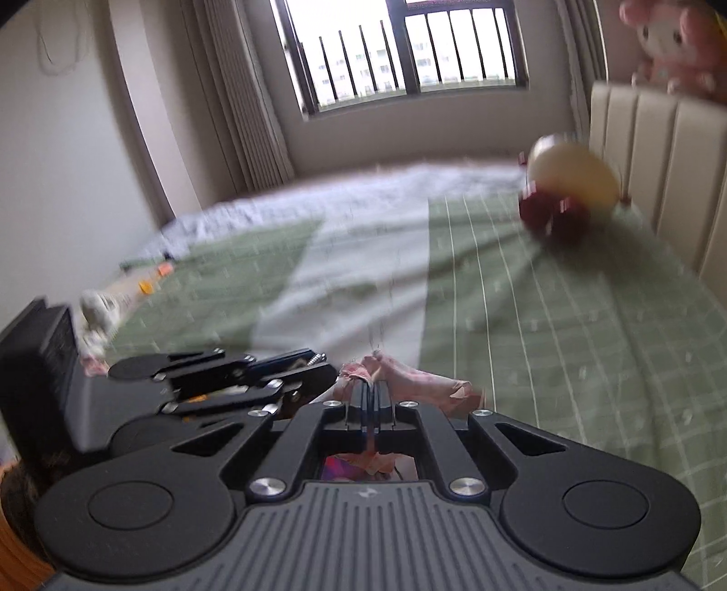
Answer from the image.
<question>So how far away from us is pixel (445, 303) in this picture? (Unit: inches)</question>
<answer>21.2 in</answer>
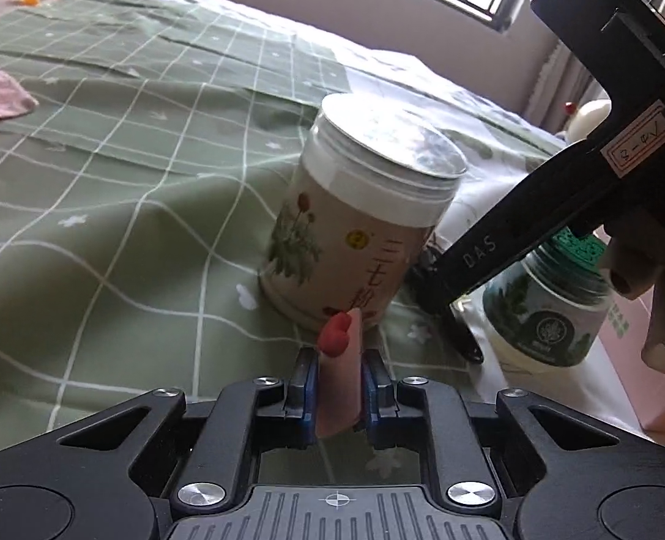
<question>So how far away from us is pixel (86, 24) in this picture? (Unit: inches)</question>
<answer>19.3 in</answer>
